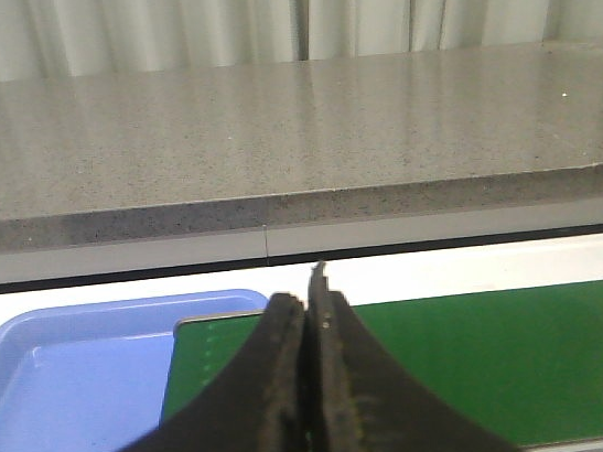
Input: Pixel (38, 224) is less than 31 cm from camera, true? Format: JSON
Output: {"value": false}
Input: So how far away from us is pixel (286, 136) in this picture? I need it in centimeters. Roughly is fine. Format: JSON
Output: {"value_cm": 76}
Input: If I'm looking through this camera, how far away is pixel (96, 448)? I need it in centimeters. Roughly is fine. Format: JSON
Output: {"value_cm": 43}
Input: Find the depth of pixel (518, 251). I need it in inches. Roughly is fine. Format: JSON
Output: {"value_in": 25}
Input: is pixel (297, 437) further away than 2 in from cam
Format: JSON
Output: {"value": true}
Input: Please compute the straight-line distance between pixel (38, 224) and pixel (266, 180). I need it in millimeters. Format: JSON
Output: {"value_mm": 249}
